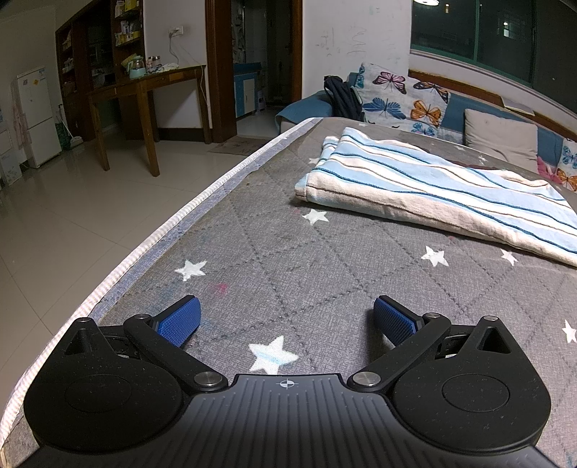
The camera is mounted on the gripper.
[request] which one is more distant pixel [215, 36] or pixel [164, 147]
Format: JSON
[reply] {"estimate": "pixel [164, 147]"}
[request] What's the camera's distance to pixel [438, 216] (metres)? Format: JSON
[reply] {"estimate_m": 0.21}
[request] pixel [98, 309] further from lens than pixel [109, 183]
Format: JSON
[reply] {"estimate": false}
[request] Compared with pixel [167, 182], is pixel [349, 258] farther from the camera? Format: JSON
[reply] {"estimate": false}
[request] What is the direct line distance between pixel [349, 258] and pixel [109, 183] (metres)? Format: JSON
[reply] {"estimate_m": 2.27}
